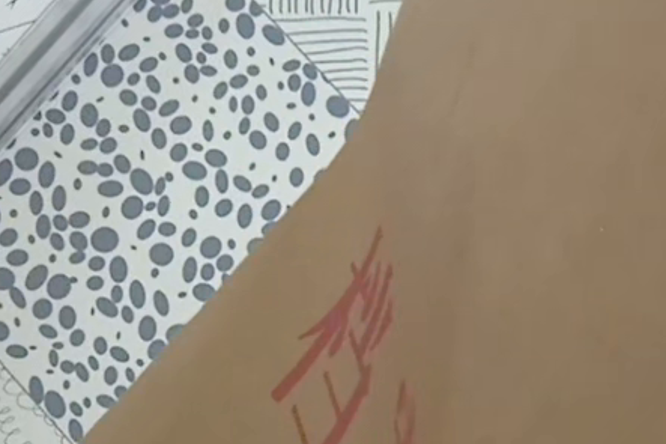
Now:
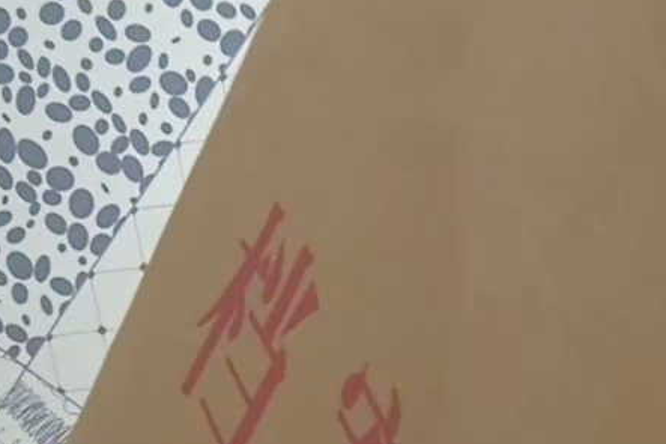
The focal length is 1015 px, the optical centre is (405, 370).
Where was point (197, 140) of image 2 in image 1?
hidden
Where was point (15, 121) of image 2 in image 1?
hidden
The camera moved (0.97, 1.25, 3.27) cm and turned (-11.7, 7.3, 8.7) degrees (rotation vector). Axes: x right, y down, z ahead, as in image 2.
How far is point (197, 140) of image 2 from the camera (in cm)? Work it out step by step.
Same point in image 1: hidden, so can't triangulate
Depth ≈ 73.6 cm
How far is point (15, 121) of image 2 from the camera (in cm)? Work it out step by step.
Same point in image 1: hidden, so can't triangulate
Depth ≈ 72.9 cm
